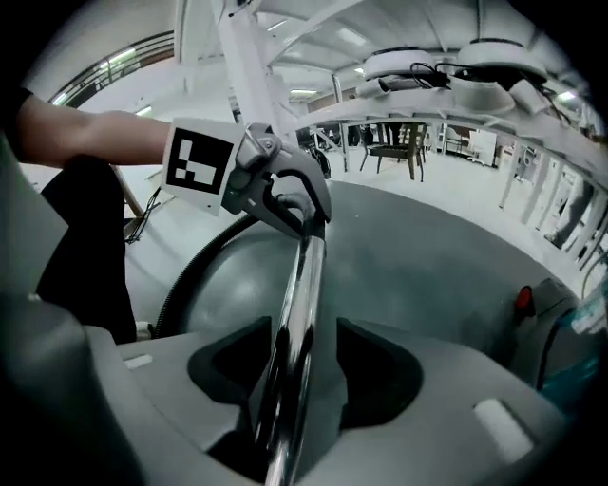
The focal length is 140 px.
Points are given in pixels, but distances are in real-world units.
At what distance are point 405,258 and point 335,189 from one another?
398 millimetres

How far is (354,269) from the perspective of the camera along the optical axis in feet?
0.815

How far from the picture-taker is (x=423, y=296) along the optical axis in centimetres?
17.9

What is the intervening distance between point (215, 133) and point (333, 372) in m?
0.268

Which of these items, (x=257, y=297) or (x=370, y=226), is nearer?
(x=257, y=297)

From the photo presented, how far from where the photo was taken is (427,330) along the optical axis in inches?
5.58

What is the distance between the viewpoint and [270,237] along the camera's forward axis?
1.200 feet

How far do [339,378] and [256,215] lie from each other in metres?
0.223

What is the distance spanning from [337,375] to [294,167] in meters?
0.245

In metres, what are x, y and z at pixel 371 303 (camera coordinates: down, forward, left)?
(0.085, 0.195, -0.100)

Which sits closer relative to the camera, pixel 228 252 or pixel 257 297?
pixel 257 297

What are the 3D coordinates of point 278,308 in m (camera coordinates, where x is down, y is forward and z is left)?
(0.098, 0.218, 0.042)

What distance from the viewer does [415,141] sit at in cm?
78.3

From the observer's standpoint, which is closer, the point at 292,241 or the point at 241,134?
the point at 241,134

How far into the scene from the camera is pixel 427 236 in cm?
26.7

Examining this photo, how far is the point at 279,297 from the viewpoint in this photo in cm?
23.2

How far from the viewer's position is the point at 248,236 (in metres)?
0.391
